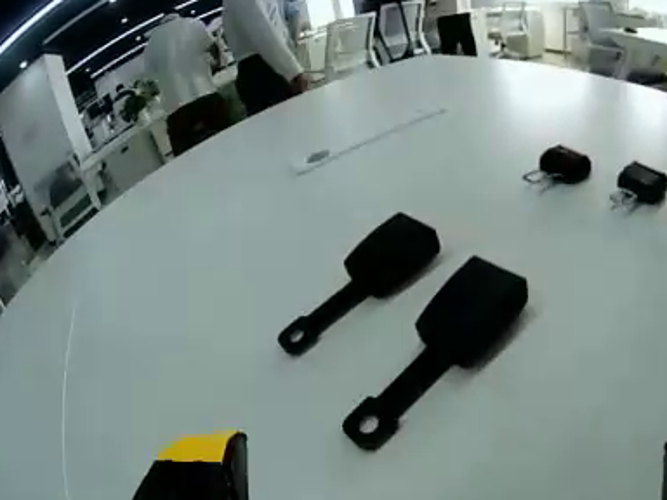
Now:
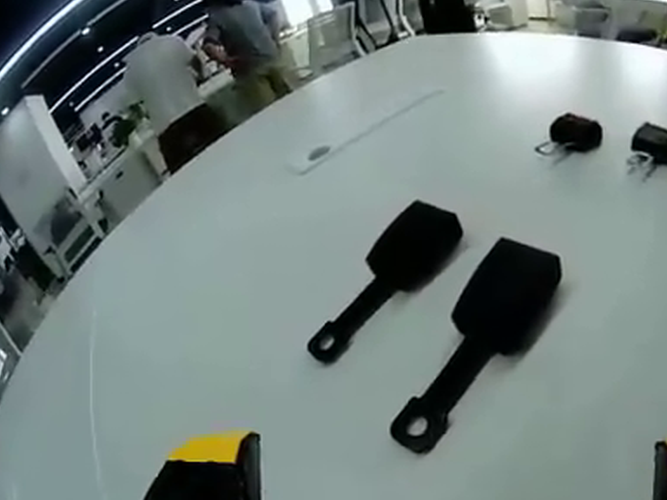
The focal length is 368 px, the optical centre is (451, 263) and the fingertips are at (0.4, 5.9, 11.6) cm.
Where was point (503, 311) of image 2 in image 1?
[466, 325]
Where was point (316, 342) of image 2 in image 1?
[287, 335]
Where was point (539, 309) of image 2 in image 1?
[502, 327]
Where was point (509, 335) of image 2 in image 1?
[470, 349]
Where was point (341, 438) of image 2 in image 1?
[296, 428]
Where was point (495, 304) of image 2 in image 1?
[459, 318]
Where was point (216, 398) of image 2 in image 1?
[186, 380]
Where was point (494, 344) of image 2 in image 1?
[453, 356]
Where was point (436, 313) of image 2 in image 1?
[403, 320]
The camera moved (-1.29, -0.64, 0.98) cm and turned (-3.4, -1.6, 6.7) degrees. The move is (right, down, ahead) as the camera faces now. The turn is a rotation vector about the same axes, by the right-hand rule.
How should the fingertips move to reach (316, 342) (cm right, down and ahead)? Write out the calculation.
In image 1: (287, 335)
Lens distortion: too large to triangulate
Depth by eye ≈ 26.9 cm
Right of the camera ≈ -10.4 cm
Down from the camera ≈ 6.2 cm
From the fingertips = (right, down, depth) - fingertips = (-10.4, 6.2, 26.9) - (0.4, 5.9, 11.6) = (-10.8, 0.3, 15.3) cm
Is that point where the fingertips would close? no
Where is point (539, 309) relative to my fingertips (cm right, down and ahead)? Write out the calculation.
In image 1: (502, 327)
Lens distortion: too large to triangulate
Depth by eye ≈ 23.8 cm
Right of the camera ≈ 5.9 cm
Down from the camera ≈ 3.1 cm
From the fingertips = (right, down, depth) - fingertips = (5.9, 3.1, 23.8) - (0.4, 5.9, 11.6) = (5.5, -2.8, 12.2) cm
Is that point where the fingertips would close? no
